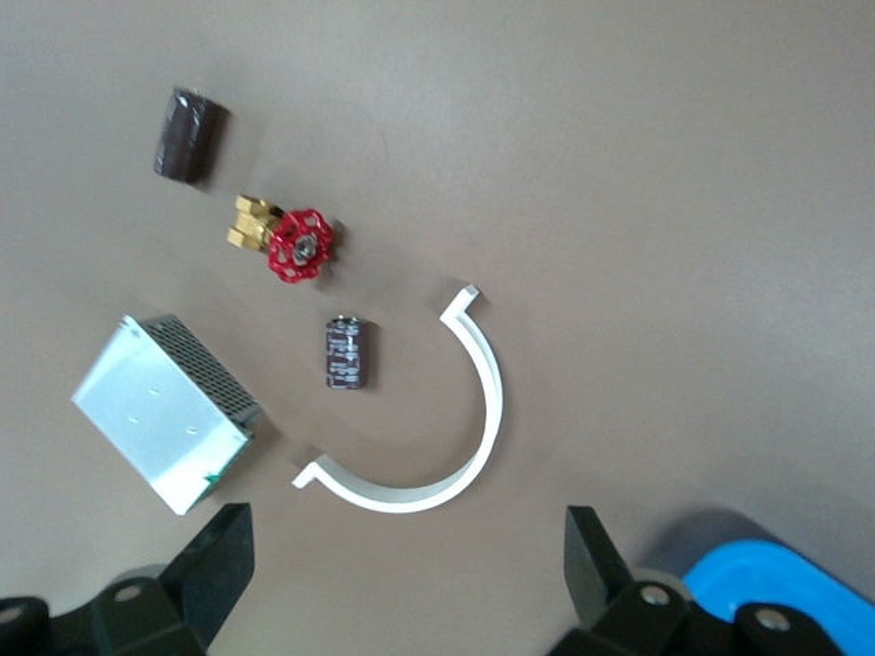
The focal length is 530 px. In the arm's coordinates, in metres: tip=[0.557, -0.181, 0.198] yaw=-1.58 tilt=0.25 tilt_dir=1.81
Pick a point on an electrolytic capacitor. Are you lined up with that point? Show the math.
Electrolytic capacitor: at (345, 354)
Where the gripper would land: (496, 386)
Gap right in the image ≈ -0.104 m
Gap up in the image ≈ 0.019 m
Image right, in the arm's axes = (cos(yaw), sin(yaw)) = (cos(-1.58), sin(-1.58)) = (-0.009, -1.000)
Image up, in the arm's axes = (-sin(yaw), cos(yaw)) = (1.000, -0.009)
Move = gap right × image right + gap up × image up = -0.104 × (-0.009, -1.000) + 0.019 × (1.000, -0.009) = (0.020, 0.104) m
New position = tip + move = (0.557, -0.181) + (0.020, 0.104) = (0.577, -0.077) m
Distance to move = √(0.020² + 0.104²) = 0.106 m
Lined up (within 0.02 m)? 0.106 ≥ 0.02, so no
